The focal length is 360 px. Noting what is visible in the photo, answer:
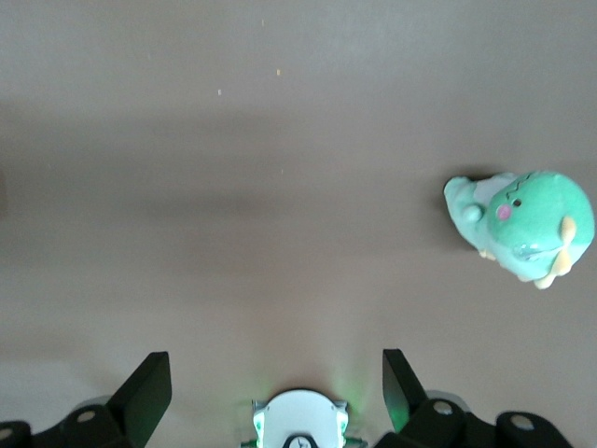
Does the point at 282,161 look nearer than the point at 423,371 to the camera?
Yes

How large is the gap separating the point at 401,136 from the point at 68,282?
581 mm

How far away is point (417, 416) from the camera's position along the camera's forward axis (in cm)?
10.3

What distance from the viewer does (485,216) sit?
0.444m

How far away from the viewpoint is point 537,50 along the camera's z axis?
0.464m

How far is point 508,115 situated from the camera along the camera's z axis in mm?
495

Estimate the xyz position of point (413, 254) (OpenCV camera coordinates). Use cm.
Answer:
(18.2, 4.6, 58.0)

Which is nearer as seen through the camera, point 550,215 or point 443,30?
point 550,215

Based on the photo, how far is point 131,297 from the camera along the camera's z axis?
61.0 centimetres

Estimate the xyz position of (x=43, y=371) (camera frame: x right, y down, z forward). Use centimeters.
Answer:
(-48.6, 27.5, 67.5)

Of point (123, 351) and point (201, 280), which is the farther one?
point (123, 351)

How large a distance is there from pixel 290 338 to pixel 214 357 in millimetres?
149

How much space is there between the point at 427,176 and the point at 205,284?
39.1 centimetres

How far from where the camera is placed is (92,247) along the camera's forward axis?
57.3 cm

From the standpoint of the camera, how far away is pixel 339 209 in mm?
550

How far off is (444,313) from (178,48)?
1.911 feet

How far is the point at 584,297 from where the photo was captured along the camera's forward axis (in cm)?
61.5

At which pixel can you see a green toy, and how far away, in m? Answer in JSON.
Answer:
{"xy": [524, 224], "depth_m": 0.383}
